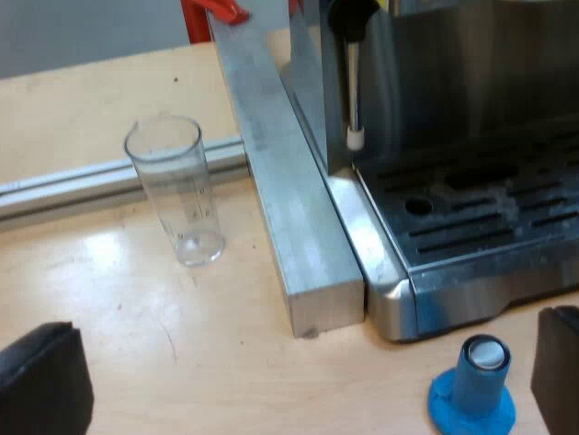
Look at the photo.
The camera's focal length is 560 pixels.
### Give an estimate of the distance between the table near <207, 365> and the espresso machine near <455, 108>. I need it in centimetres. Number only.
26.0

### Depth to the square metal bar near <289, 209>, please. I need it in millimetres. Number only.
412

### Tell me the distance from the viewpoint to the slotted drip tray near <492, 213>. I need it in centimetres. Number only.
38.1

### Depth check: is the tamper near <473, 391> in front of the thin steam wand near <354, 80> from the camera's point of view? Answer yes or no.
Yes.

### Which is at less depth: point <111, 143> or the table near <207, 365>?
table near <207, 365>

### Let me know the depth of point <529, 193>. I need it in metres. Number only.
0.393

